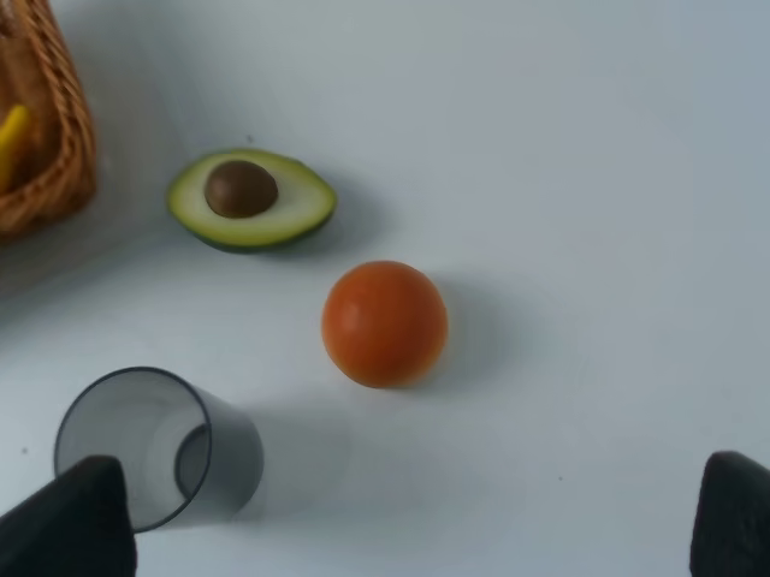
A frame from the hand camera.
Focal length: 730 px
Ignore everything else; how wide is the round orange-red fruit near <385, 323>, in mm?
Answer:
I'd put it at 66 mm.
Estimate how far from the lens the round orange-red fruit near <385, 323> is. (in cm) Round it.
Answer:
36 cm.
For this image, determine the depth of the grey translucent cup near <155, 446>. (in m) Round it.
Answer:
Approximately 0.39 m.
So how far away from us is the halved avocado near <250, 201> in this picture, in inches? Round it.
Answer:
Roughly 16 in from the viewpoint.
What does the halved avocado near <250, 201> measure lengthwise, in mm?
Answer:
Best guess, 92 mm.
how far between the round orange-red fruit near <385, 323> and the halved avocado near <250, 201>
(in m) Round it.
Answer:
Best guess: 0.11 m.
